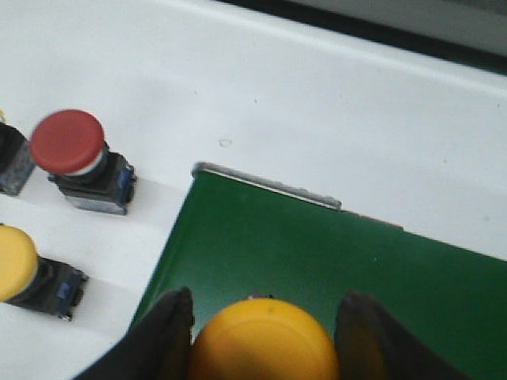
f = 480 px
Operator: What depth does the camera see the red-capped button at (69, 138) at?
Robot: 10 inches
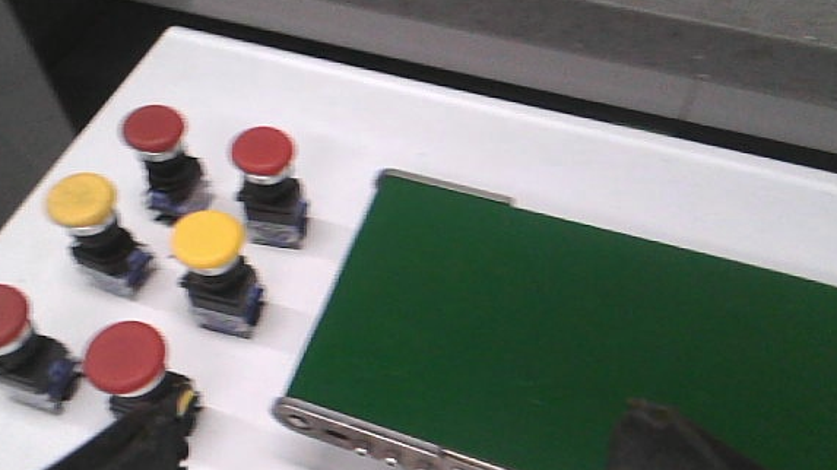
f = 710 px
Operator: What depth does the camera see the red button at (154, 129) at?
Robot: 18 inches
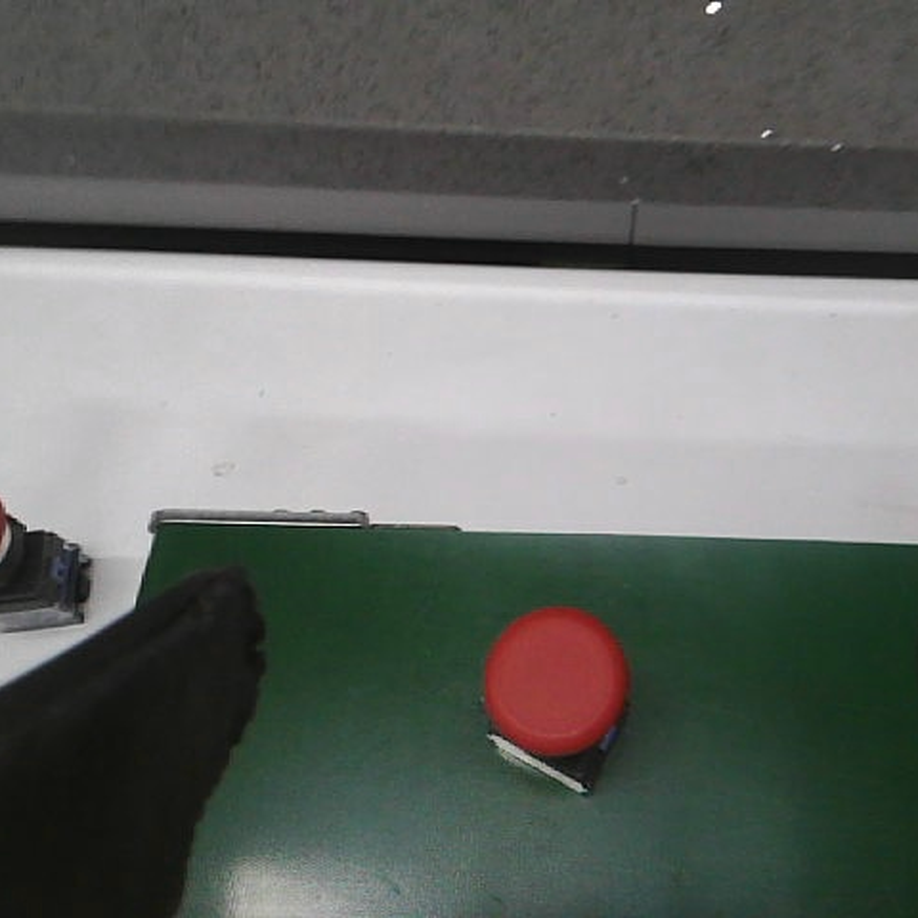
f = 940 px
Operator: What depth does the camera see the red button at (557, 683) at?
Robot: 10 inches
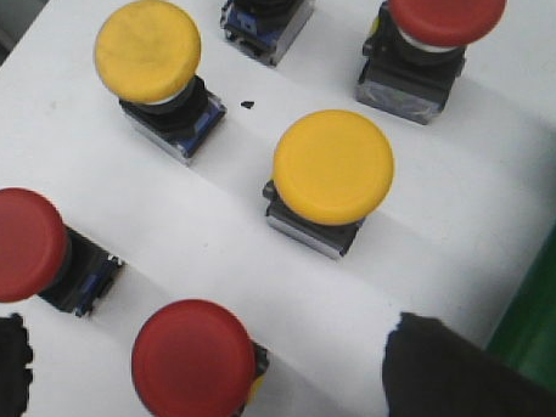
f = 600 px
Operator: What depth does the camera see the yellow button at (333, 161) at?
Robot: 8 inches
